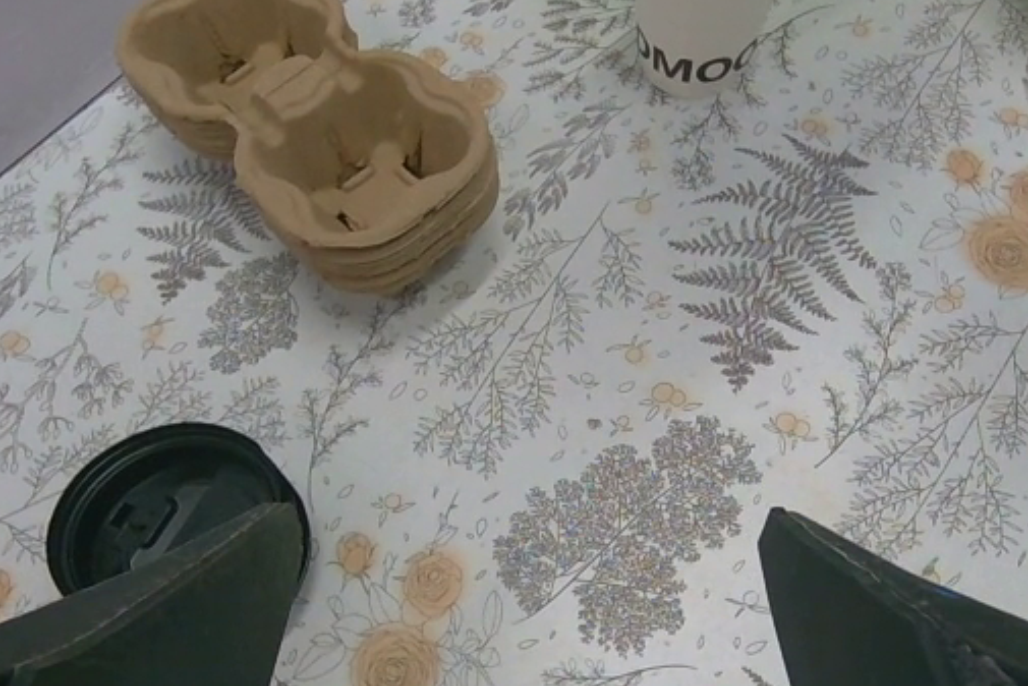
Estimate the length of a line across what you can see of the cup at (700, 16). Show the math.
Physical span ≈ 6.5 cm
Endpoints: (636, 16), (766, 16)
Apparent span = 766 - 636 = 130 px
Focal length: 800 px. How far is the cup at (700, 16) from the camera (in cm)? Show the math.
Distance = focal length · physical span / apparent span = 800 · 6.5 / 130 = 40.0 cm
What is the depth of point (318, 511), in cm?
37.7
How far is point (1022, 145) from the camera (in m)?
0.428
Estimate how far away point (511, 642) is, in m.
0.351
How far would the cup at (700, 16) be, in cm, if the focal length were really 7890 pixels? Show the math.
Distance = focal length · physical span / apparent span = 7890 · 6.5 / 130 = 394.5 cm
